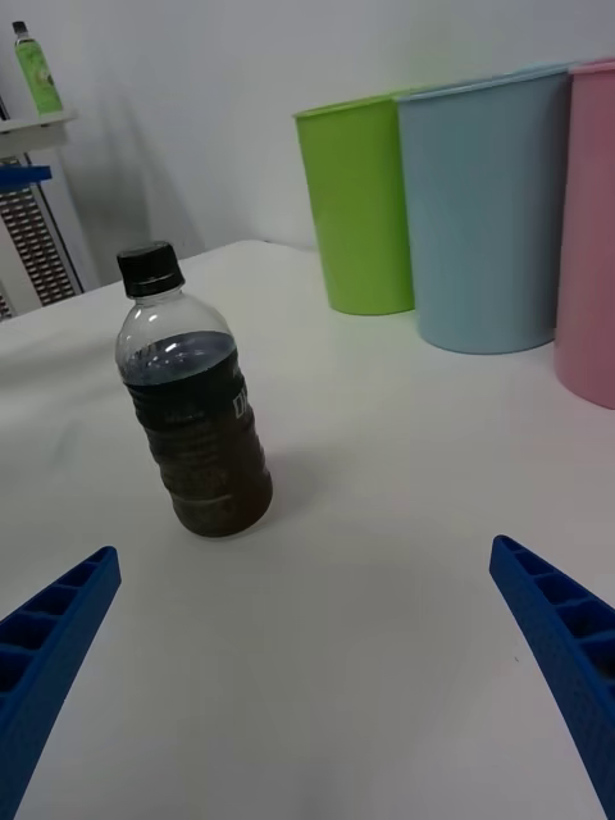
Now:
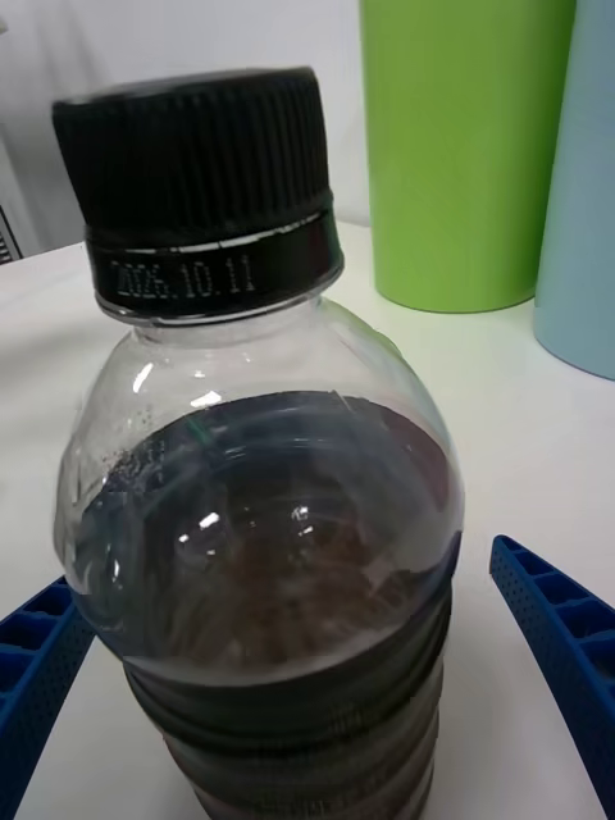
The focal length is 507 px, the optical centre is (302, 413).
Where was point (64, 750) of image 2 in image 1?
[113, 507]
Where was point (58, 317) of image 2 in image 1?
[113, 329]
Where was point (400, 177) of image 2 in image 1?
[325, 230]
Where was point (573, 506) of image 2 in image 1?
[385, 413]
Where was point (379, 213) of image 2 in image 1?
[318, 252]
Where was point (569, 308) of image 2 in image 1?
[419, 308]
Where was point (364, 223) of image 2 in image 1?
hidden
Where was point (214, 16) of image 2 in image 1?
[227, 109]
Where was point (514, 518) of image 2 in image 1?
[351, 419]
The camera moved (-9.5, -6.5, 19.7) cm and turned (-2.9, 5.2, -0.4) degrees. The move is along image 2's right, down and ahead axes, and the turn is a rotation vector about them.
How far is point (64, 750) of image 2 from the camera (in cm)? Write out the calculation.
Same point in image 1: (113, 507)
Lens distortion: small
Corrected for the turn = (113, 507) rotated by (2.9, -5.2, 0.4) degrees = (60, 482)
Disparity in y = 482 - 750 = -268 px
Pixels from centre = 482 - 413 = 69 px
Depth = (focal length * move down - pixels from centre * move ahead) / disparity = (507 * (-6.5) - 69 * 19.7) / (-268) = (-3295.5 - 1359.3) / (-268) = -4654.8 / (-268) = 17.4 cm
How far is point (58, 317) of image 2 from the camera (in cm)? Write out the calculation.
Same point in image 1: (113, 329)
Lens distortion: small
Corrected for the turn = (113, 329) rotated by (2.9, -5.2, 0.4) degrees = (57, 297)
Disparity in y = 297 - 317 = -20 px
Pixels from centre = 297 - 413 = -116 px
Depth = (focal length * move down - pixels from centre * move ahead) / disparity = (507 * (-6.5) - (-116) * 19.7) / (-20) = (-3295.5 - (-2285.2)) / (-20) = -1010.3 / (-20) = 50.5 cm
